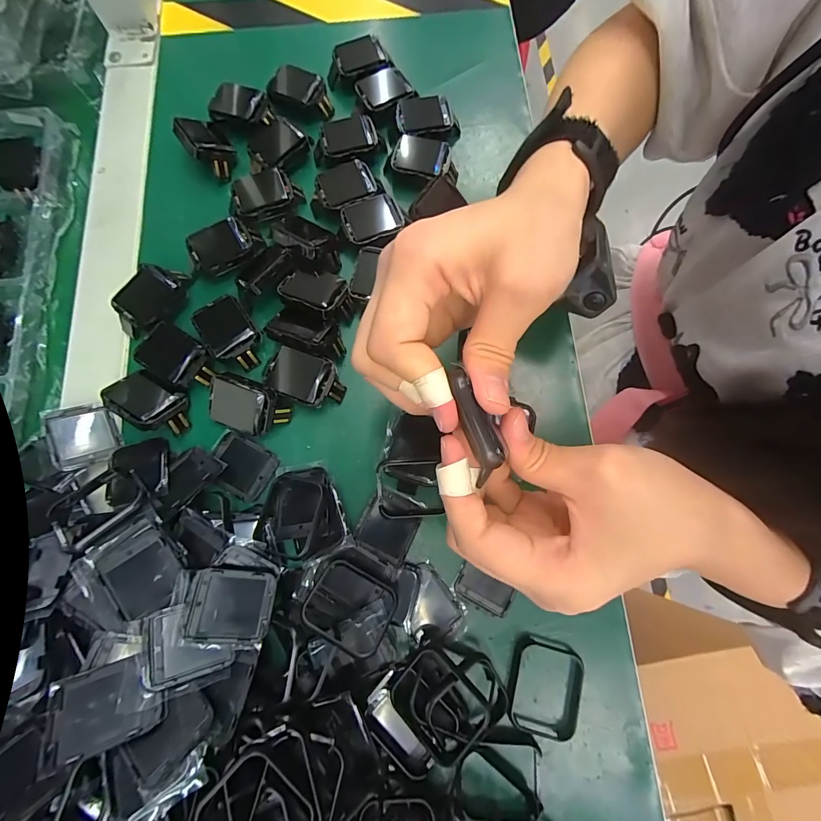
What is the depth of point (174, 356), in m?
0.233
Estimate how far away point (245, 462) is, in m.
0.233
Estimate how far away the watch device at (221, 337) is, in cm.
24.6
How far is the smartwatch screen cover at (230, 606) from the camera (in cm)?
19.2
